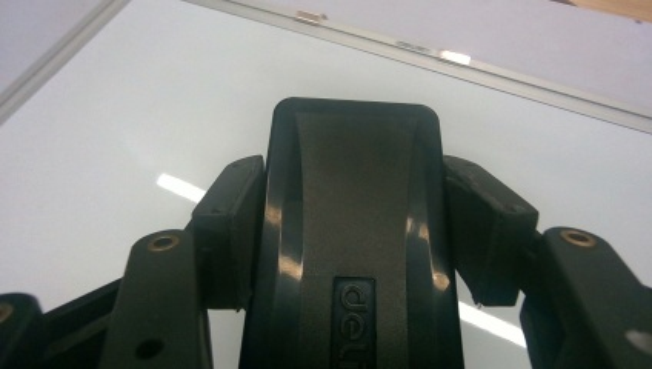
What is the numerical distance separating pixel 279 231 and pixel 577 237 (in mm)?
66

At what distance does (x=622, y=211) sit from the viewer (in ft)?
0.603

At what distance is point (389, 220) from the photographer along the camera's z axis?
85 millimetres

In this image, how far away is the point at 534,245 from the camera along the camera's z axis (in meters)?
0.072

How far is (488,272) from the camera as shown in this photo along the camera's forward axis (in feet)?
0.246

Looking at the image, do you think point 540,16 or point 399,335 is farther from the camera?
point 540,16

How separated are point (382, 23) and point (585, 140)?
15.7 cm

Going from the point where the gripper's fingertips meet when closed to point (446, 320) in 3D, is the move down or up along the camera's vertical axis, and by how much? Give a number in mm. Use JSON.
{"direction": "down", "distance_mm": 24}

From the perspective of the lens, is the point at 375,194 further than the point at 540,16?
No

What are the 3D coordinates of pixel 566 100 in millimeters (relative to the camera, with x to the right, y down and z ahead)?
(157, -54, 216)

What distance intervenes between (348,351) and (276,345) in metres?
0.016

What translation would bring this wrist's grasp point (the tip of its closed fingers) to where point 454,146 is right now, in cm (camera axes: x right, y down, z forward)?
(6.9, -2.9, 9.0)

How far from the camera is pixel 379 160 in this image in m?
0.093

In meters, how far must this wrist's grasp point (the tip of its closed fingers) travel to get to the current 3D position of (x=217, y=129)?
0.129

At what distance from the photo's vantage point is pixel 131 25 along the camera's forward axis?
0.798ft

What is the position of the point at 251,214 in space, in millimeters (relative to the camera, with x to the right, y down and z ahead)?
(-18, 8, 83)

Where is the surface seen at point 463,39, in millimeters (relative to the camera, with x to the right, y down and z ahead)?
(101, -106, 243)

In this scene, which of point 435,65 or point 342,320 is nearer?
point 342,320

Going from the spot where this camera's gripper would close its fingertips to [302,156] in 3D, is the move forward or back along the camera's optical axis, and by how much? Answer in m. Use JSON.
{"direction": "back", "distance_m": 0.019}

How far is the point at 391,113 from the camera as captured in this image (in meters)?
0.100

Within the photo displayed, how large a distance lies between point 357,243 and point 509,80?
203mm

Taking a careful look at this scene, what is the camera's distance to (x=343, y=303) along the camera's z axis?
7.5 centimetres

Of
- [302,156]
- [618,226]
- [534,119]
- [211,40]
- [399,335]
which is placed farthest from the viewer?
[211,40]

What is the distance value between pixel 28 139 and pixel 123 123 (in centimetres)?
5.8

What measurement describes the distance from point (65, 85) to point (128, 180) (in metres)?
0.094

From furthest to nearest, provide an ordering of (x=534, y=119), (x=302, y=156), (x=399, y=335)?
(x=534, y=119)
(x=302, y=156)
(x=399, y=335)

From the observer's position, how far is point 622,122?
0.685 ft
